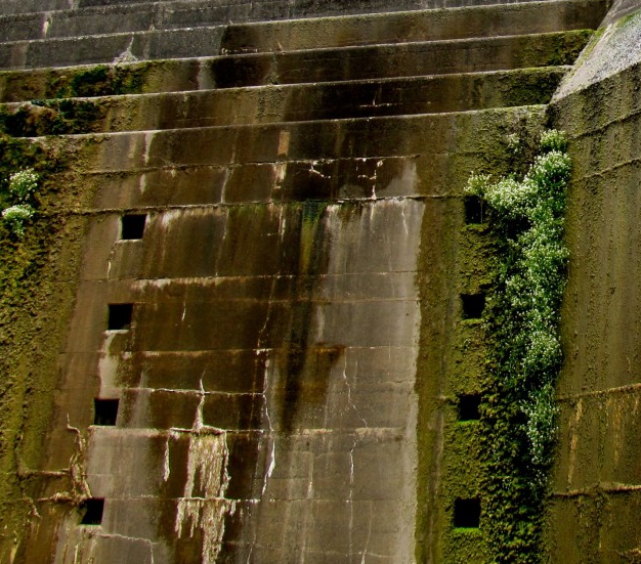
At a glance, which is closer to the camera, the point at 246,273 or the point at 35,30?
the point at 246,273

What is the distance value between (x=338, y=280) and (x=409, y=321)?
84cm

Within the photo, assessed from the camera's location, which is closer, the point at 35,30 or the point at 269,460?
the point at 269,460

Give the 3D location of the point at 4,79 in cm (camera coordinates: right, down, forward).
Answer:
(-383, -246, 1360)

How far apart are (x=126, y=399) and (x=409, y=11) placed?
5602 mm

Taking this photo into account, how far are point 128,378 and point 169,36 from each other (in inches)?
186

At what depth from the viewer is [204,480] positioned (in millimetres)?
10598

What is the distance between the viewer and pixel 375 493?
1011 centimetres

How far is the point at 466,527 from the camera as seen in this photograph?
982 cm

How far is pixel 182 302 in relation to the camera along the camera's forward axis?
1139cm

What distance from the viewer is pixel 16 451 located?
11.4 metres

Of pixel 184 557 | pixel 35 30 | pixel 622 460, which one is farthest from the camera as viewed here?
pixel 35 30

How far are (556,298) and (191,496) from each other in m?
3.86

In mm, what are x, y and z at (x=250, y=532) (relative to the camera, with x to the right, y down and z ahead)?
(-633, 2279, 10289)

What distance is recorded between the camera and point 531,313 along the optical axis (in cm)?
1005

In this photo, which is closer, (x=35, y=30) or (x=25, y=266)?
(x=25, y=266)

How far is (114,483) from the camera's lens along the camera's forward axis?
10886 mm

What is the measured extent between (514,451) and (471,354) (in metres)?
1.00

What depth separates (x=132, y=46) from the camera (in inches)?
551

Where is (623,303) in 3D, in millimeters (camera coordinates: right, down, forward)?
(2574, 185, 9346)

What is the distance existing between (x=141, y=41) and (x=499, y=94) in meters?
4.98

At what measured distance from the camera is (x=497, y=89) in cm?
1133

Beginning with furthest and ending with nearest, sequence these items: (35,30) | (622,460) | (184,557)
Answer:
(35,30) > (184,557) > (622,460)
